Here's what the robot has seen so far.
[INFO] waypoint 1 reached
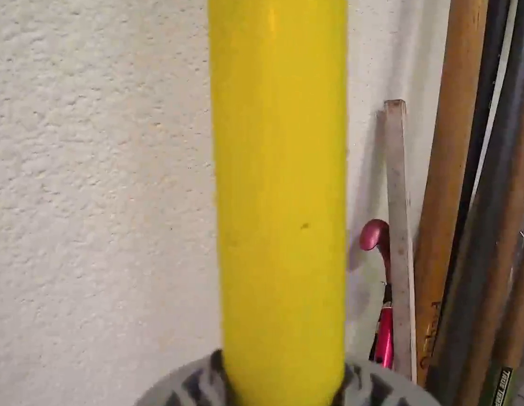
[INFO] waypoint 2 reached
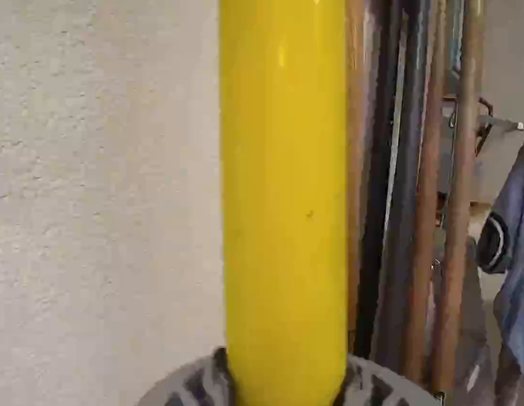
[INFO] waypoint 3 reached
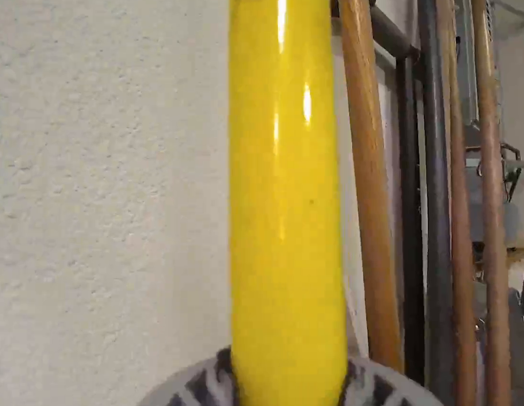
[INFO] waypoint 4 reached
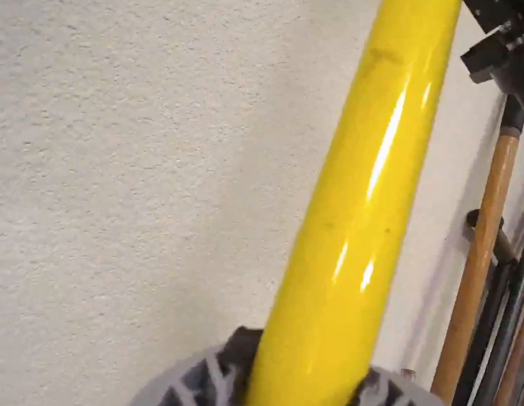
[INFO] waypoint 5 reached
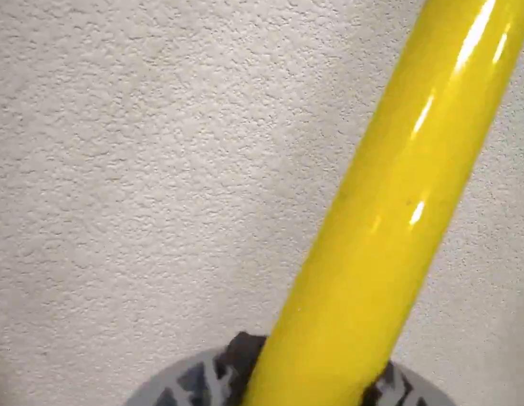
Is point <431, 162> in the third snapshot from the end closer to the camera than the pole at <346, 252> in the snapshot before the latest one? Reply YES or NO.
NO
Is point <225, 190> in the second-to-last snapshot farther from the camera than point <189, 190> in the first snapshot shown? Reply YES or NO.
YES
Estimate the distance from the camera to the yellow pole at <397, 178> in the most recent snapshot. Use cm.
10.5 centimetres
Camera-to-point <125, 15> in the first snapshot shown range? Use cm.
22.8 centimetres
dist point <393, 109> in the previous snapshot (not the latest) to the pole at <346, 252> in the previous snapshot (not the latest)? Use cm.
4.1 centimetres
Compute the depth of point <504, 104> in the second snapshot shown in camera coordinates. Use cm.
255.5 centimetres
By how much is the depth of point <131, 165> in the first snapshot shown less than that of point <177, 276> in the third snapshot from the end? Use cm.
10.8 centimetres
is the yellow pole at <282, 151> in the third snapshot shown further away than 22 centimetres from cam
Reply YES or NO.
NO
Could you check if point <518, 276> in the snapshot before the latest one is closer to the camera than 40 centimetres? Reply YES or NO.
NO
